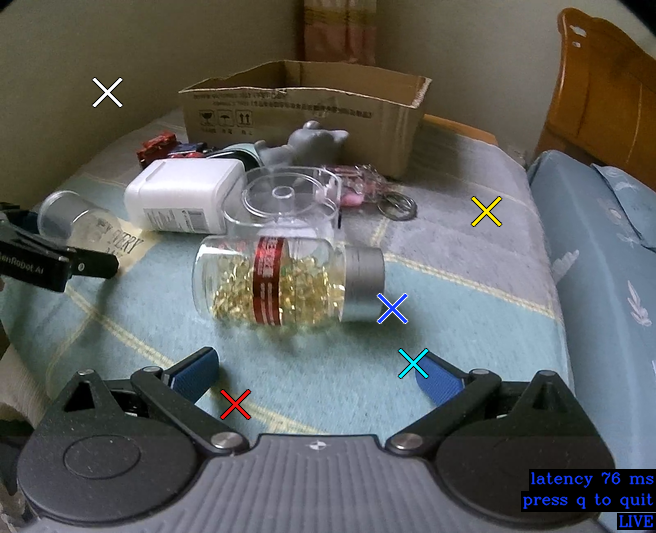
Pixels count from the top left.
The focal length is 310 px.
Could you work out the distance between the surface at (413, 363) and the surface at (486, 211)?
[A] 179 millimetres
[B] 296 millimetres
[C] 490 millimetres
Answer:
[A]
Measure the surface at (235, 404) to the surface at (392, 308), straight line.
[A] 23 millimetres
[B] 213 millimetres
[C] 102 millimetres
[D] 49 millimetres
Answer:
[C]
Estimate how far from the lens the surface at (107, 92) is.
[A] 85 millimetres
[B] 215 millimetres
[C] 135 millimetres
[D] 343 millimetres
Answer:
[D]
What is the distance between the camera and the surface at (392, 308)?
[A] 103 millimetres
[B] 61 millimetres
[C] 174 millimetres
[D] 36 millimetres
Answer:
[C]
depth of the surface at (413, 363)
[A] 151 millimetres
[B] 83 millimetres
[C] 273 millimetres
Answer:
[A]
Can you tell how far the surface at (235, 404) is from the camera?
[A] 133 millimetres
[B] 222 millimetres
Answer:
[A]
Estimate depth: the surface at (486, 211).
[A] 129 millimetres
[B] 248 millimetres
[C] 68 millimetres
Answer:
[B]
